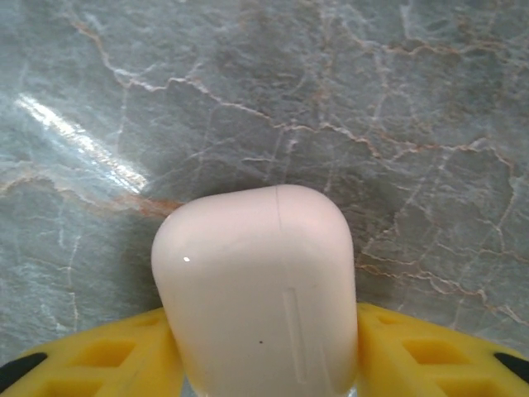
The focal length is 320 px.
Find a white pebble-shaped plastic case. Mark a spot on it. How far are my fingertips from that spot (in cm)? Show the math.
Where the fingertips would meet: pixel (269, 317), depth ~ 9.3 cm
White pebble-shaped plastic case: pixel (254, 269), depth ~ 6.5 cm
Ahead = object depth - fingertip depth = 6.5 - 9.3 = -2.8 cm
Right of the fingertips ~ -0.3 cm
Down from the fingertips ~ -2.0 cm
Total distance = sqrt(ahead**2 + right**2 + down**2) = sqrt((-2.8)**2 + (-0.3)**2 + (-2.0)**2) = 3.5 cm
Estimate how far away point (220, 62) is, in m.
0.069
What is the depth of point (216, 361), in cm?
7.3
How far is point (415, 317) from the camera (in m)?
0.094
